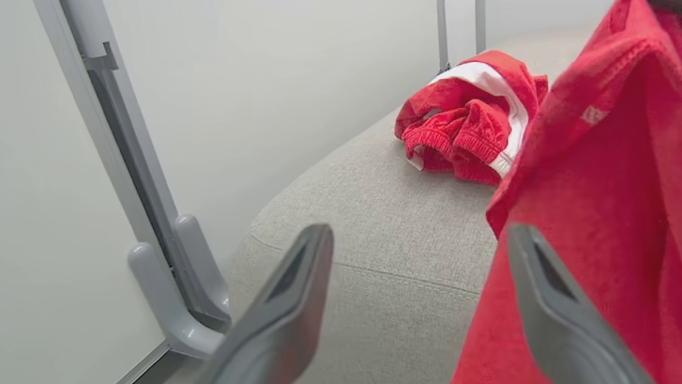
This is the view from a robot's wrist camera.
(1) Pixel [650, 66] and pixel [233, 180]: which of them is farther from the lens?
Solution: pixel [233, 180]
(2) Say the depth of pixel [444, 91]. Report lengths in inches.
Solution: 16 in
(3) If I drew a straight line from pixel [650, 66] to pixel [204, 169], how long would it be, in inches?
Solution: 29 in
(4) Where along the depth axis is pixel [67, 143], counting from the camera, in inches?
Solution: 24 in
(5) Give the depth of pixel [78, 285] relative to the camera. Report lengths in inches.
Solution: 25 in
